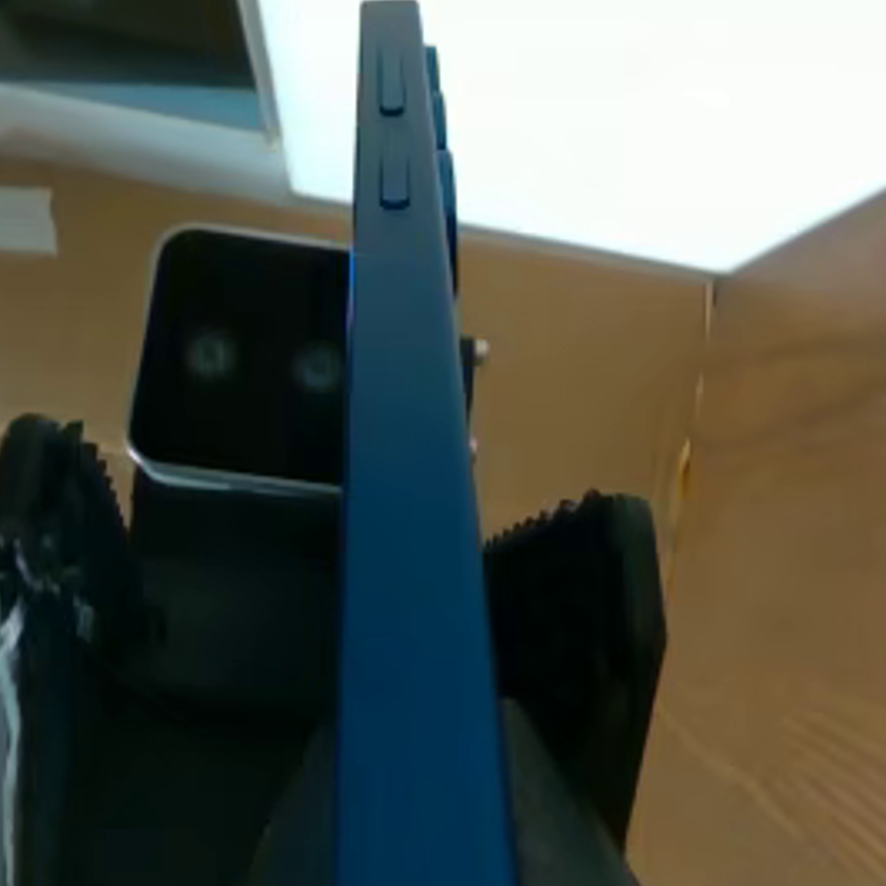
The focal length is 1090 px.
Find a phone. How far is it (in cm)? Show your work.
Position in the image: (234, 408)
Edges: (233, 486), (251, 234)
Apparent size = sqrt((251 - 233)^2 + (486 - 234)^2) = 253 px
Real size ≈ 4.3 cm
Distance = focal length * real size / apparent size = 1090 * 4.3 / 253 = 18.5 cm
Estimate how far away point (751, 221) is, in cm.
73.2
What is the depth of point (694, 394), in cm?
87.8
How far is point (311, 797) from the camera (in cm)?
7.2
